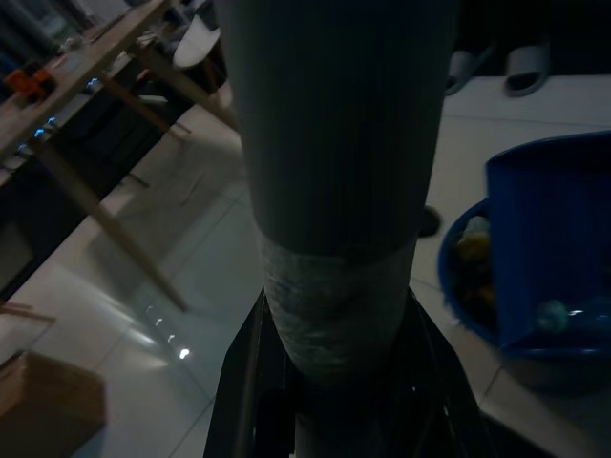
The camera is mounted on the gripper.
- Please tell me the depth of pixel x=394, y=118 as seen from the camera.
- 0.052 m.
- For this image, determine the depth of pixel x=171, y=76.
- 1.108 m.
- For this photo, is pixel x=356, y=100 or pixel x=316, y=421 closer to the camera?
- Pixel x=356, y=100.
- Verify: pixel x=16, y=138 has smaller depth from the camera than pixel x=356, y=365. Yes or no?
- No.
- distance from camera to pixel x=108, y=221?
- 1.110 m.
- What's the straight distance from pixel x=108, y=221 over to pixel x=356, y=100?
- 1.207 m.
